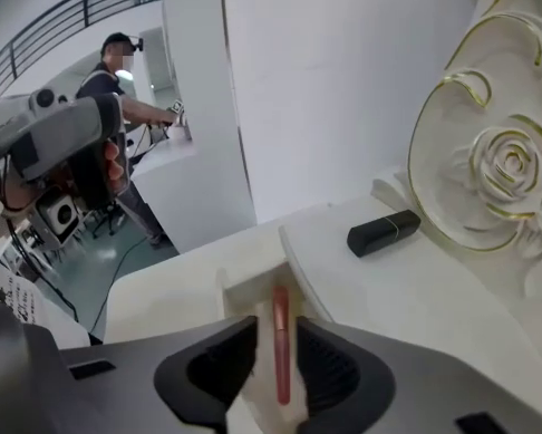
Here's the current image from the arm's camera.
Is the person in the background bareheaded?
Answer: No, the person is wearing a dark cap.
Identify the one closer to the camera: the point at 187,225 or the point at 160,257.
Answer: point at 187,225
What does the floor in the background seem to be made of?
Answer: Smooth, glossy coated material
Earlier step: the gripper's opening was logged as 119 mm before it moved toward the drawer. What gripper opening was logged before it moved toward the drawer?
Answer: 119 mm
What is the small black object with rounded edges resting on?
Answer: It is resting on a cream-white tabletop.
